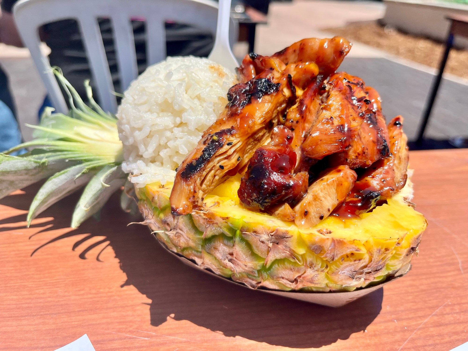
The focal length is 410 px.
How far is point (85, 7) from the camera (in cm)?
41.5
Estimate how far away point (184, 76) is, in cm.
25.5
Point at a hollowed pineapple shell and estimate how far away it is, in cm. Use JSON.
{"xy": [286, 242], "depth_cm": 20.3}
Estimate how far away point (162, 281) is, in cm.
25.5
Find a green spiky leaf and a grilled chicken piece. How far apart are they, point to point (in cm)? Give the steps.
Green spiky leaf: at (61, 186), depth ≈ 27.8 cm
Grilled chicken piece: at (233, 135), depth ≈ 21.8 cm
Difference in the image plane ≈ 12.1 cm
Depth difference = 27.8 - 21.8 = 6.0 cm
Total distance = sqrt(difference in the image plane^2 + depth difference^2) = sqrt(12.1^2 + 6.0^2) = 13.5 cm
